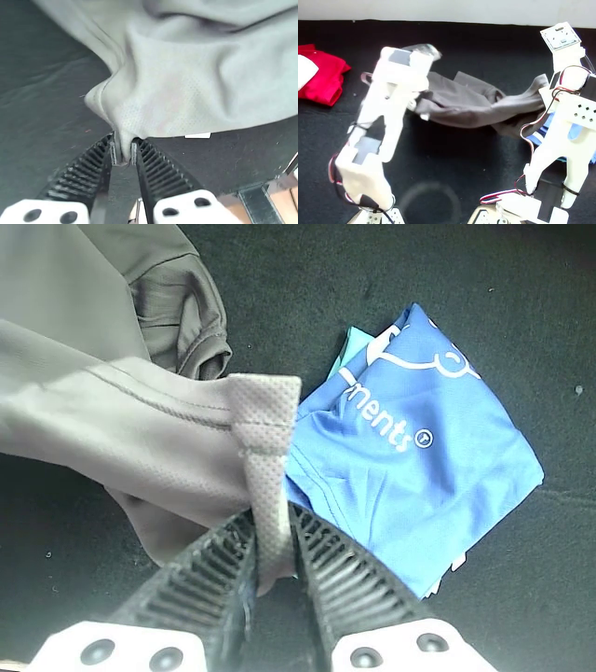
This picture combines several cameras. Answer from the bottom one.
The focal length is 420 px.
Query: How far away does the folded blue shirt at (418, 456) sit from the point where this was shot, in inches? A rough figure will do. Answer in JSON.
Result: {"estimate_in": 12}
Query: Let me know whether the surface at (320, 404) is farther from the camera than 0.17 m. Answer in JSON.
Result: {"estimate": true}
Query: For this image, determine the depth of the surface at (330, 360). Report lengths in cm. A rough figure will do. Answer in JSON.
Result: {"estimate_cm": 32}
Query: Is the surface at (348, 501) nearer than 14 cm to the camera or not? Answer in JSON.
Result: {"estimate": false}
